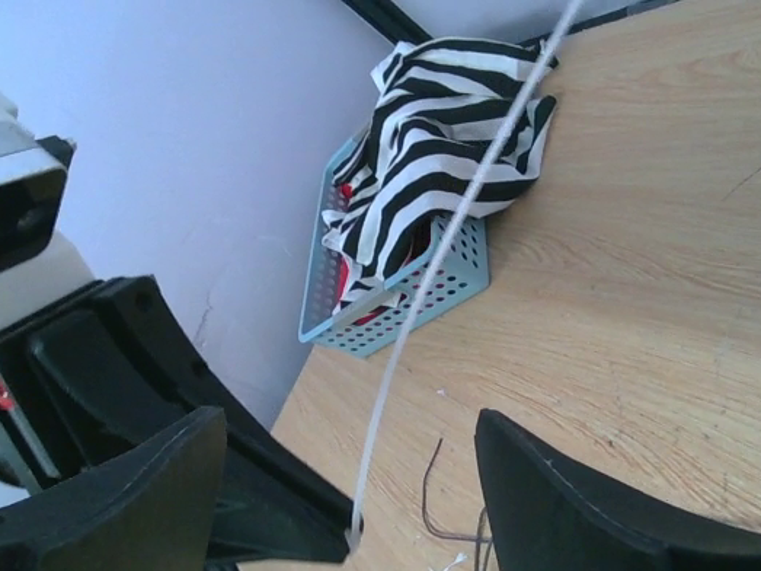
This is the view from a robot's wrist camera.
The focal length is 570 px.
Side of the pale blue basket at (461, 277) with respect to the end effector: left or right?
Right, judging by the image.

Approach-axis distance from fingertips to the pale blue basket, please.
About 0.297 m along the axis.

